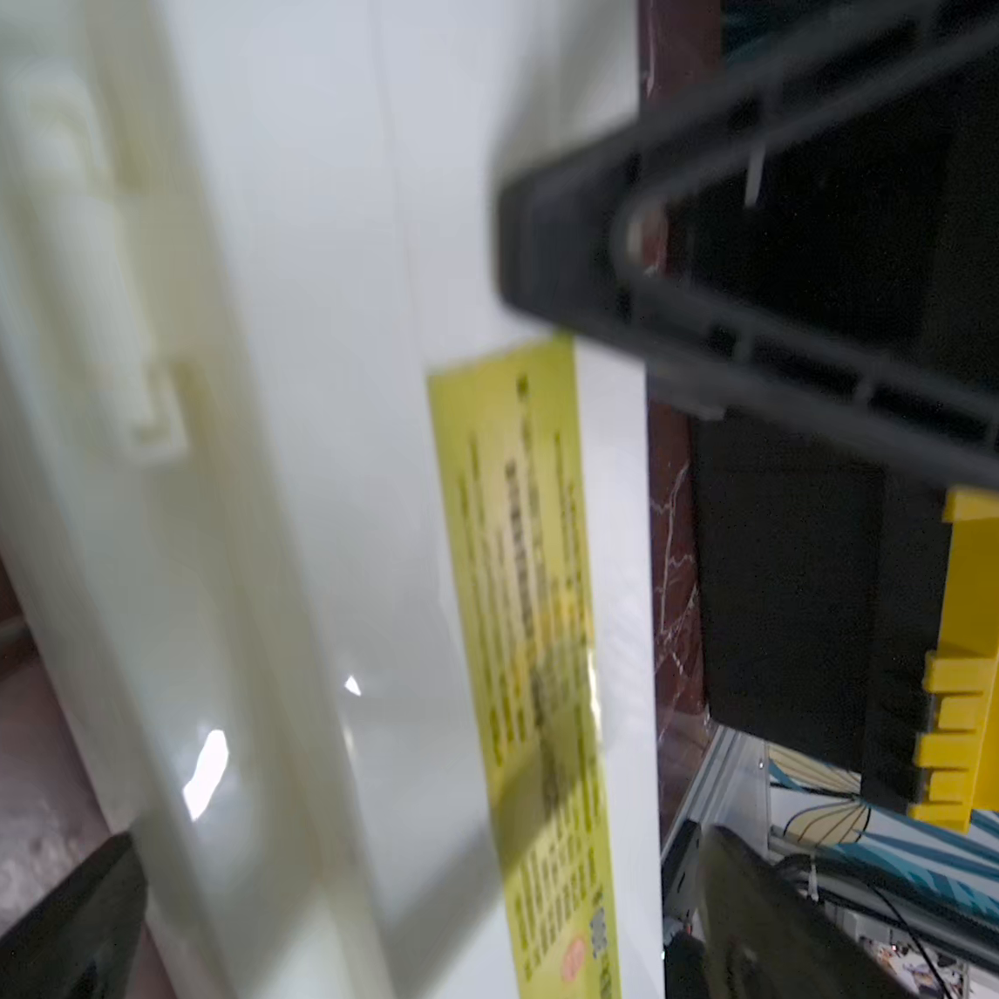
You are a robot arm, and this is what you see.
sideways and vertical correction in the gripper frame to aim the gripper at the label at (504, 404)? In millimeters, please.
11 mm right; 67 mm up

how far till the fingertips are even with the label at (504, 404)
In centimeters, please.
1.0 cm

